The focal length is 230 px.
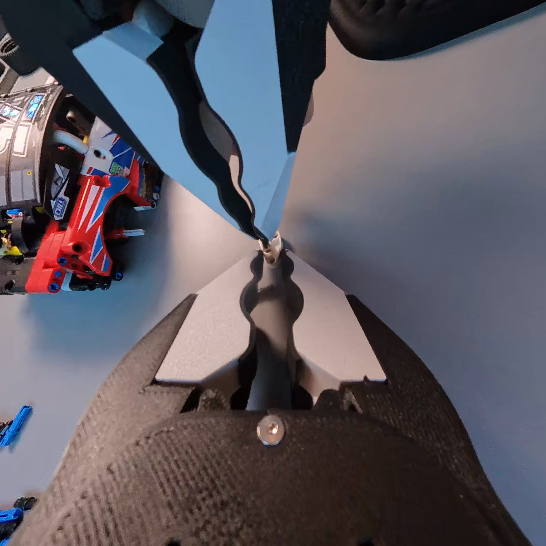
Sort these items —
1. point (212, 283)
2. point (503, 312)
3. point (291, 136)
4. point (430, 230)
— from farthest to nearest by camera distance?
point (430, 230)
point (503, 312)
point (212, 283)
point (291, 136)

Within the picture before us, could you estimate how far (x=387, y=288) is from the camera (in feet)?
0.457

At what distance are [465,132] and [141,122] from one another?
0.662 feet

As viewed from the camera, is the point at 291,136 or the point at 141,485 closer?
the point at 141,485

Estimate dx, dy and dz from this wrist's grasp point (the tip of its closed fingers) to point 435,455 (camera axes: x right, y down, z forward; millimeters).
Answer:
(35, 54, -103)

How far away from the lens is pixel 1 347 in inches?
7.15

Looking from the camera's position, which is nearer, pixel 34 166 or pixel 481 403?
pixel 481 403

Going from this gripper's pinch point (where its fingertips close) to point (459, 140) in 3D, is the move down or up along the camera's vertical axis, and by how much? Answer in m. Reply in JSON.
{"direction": "up", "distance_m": 0.077}

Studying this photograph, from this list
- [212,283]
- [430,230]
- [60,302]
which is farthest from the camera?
[60,302]

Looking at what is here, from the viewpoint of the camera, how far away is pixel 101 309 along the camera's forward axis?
0.573 ft

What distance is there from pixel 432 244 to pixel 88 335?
0.246 m

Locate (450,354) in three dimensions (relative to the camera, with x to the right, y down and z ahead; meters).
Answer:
(0.095, 0.044, 0.123)

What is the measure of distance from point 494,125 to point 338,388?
20.9cm

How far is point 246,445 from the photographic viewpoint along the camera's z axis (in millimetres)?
48

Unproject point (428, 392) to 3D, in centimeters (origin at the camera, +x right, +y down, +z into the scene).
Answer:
(4.2, 3.2, 6.1)

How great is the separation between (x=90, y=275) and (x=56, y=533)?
0.506 ft

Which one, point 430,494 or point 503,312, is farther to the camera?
point 503,312

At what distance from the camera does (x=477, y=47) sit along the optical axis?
0.583 feet

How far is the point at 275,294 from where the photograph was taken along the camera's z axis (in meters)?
0.152

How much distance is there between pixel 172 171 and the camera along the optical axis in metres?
0.102

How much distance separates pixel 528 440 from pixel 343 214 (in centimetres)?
14.7

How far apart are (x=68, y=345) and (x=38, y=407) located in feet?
0.139

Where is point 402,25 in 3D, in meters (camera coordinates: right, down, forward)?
(0.100, -0.192, 0.177)

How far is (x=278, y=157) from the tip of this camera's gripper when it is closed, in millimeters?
72

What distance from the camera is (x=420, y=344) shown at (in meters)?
0.127

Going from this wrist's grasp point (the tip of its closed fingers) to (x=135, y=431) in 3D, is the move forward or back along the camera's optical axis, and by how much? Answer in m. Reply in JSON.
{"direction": "back", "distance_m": 0.099}

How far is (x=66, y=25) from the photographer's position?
64 millimetres
